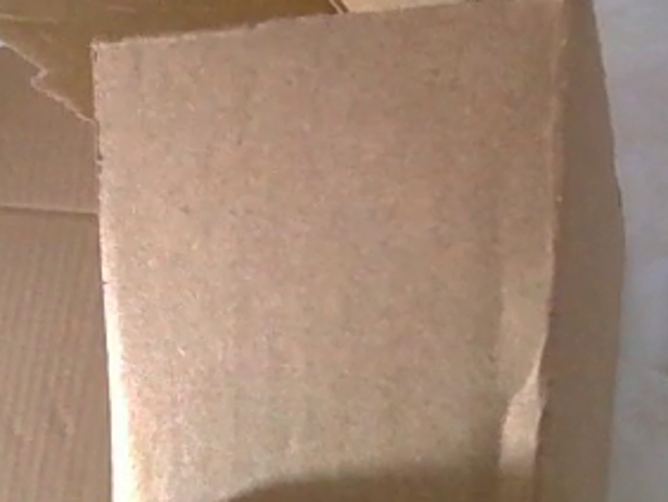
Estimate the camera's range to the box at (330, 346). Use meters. 0.083
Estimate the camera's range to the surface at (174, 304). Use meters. 0.091
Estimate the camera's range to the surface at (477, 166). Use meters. 0.077
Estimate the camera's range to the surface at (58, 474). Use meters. 0.251
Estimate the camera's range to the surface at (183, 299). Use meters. 0.090
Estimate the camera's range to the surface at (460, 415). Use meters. 0.078
